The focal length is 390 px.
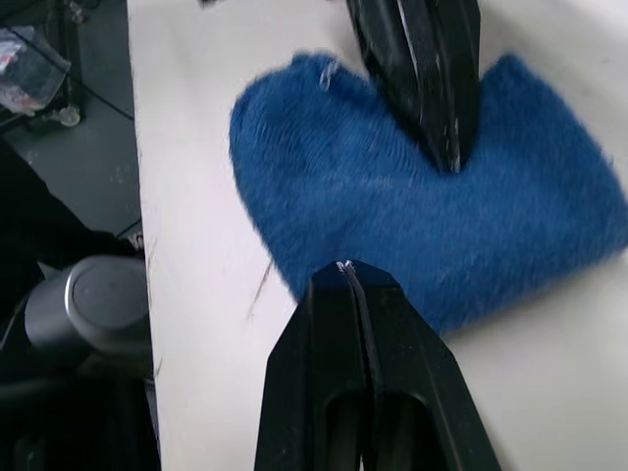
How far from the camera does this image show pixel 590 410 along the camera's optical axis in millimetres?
89

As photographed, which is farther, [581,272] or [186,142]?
[186,142]

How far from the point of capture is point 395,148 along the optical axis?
119 mm

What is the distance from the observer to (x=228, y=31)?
20.0 cm

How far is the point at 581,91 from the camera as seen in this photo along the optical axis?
0.13m

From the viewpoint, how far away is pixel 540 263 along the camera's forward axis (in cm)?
9.2

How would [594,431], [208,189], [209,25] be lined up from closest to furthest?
[594,431] → [208,189] → [209,25]

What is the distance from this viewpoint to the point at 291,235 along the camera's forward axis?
0.11 m

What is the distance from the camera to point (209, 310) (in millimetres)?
126

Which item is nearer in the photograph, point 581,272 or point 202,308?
point 581,272

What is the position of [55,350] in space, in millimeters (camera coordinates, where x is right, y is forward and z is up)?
(-179, 263, -82)

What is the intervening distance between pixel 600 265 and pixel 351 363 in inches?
3.29

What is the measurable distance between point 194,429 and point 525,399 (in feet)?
0.29

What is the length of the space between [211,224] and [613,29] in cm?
16.9

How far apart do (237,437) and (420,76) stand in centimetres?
11.3

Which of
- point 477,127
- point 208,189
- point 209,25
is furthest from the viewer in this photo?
point 209,25

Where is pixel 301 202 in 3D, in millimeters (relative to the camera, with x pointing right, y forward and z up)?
(-3, 115, 9)

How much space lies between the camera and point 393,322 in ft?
0.23

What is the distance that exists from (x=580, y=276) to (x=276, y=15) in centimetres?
18.1

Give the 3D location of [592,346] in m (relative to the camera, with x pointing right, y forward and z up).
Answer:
(0.070, 0.095, -0.029)

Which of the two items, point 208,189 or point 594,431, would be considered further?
point 208,189

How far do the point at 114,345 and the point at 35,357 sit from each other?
5.0 centimetres

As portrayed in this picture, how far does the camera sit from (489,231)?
0.327 ft
